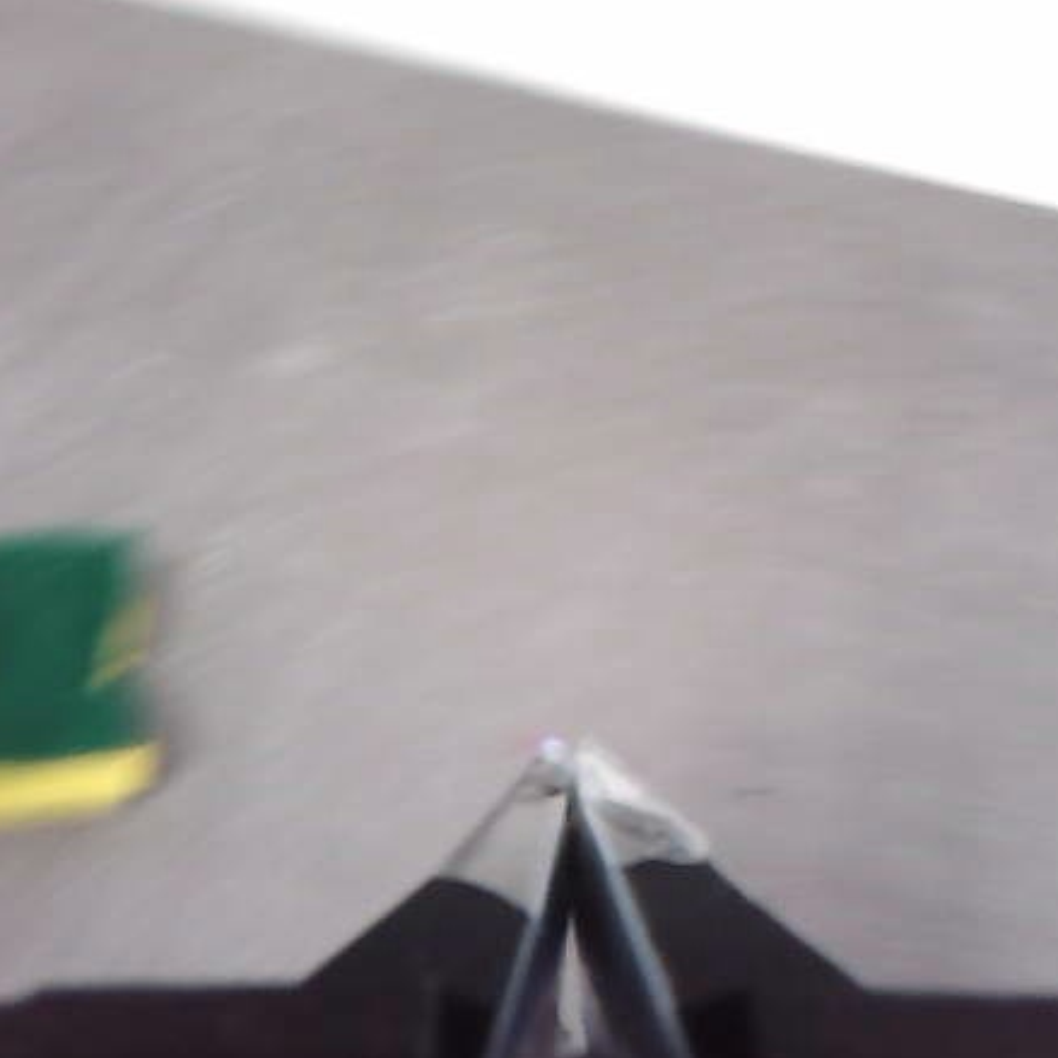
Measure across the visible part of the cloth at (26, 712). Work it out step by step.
Actual size ≈ 10.3 cm
Edge pixels: (14, 535), (34, 824)
Size in pixels = √((34 − 14)² + (824 − 535)²) = 290 px
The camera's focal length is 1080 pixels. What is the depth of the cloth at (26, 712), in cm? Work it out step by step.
Depth = focal length × actual size / size in pixels = 1080 × 10.3 / 290 = 38.4 cm
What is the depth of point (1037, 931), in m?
0.408
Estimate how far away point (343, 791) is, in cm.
39.4
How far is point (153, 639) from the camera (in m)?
0.419
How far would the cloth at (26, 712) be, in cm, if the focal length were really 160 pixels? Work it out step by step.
Depth = focal length × actual size / size in pixels = 160 × 10.3 / 290 = 5.7 cm
